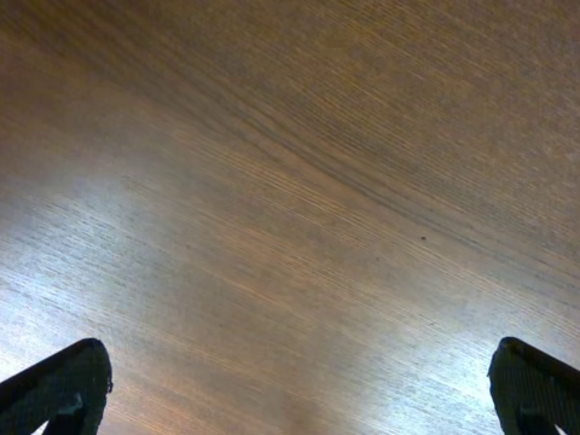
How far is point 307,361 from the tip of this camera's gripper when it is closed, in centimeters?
24.0

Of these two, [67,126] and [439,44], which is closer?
[439,44]

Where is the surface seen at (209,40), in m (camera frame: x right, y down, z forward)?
(-0.051, -0.112, 0.249)

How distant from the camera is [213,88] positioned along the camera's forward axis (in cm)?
25.8

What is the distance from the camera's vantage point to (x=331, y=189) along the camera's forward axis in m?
0.269

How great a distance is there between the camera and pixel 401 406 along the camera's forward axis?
32.2 centimetres

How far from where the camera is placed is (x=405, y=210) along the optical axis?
26.7cm

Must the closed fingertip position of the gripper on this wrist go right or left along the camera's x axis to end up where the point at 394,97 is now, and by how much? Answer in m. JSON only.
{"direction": "right", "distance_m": 0.063}

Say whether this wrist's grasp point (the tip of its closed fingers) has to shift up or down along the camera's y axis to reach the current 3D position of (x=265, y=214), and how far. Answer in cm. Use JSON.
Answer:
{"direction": "up", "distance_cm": 3.6}

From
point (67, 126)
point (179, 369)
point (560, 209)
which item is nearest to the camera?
point (560, 209)

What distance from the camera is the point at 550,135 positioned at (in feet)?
0.784

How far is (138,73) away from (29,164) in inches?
4.45

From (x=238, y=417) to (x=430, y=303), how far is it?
0.199m

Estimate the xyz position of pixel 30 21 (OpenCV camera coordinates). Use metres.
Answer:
(-0.169, -0.128, 0.260)

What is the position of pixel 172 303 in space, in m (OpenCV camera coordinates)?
(-0.094, 0.069, 0.318)

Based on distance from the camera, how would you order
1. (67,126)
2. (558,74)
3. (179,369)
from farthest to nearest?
(179,369) > (67,126) > (558,74)

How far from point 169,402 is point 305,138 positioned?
0.874ft

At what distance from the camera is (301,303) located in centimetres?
30.2

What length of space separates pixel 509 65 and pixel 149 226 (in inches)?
10.45

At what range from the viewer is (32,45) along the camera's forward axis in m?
0.265

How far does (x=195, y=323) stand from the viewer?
322mm

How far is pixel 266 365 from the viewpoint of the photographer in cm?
32.7

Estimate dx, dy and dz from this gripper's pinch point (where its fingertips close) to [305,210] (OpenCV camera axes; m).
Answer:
(0.008, -0.039, 0.182)

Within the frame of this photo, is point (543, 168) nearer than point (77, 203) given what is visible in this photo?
Yes

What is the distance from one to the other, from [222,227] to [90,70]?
0.137m

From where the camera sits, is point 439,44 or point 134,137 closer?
point 439,44

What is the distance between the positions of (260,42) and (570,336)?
30.4 cm
